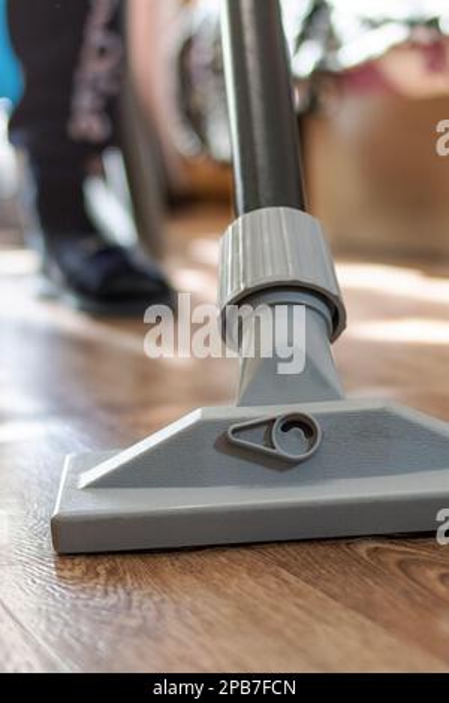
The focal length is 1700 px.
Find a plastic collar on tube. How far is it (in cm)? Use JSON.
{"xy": [279, 261], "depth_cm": 69.6}
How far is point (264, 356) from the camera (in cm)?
67.9
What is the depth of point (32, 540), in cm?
68.5
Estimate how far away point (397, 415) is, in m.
0.663
